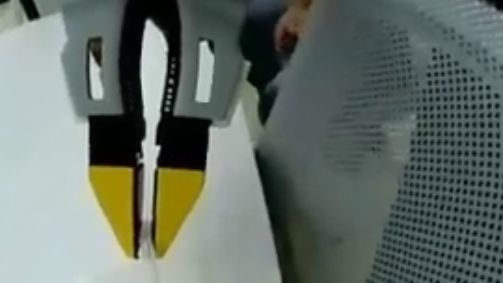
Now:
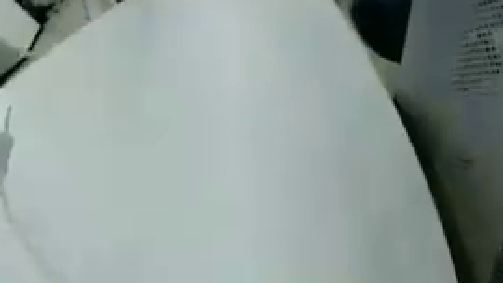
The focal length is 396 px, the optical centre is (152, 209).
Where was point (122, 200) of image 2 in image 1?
out of view
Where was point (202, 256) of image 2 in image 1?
[51, 271]
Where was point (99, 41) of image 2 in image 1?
[2, 57]
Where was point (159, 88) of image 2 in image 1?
[44, 110]
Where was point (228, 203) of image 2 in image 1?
[84, 226]
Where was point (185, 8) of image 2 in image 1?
hidden
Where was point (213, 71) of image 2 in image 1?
hidden
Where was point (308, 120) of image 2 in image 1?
hidden
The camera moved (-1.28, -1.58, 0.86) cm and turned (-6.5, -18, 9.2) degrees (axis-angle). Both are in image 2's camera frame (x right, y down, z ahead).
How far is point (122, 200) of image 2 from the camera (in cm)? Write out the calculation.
In image 1: out of view, so can't triangulate
Depth ≈ 33.9 cm
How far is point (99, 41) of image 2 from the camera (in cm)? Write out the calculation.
In image 1: (2, 57)
Lens distortion: too large to triangulate
Depth ≈ 54.9 cm
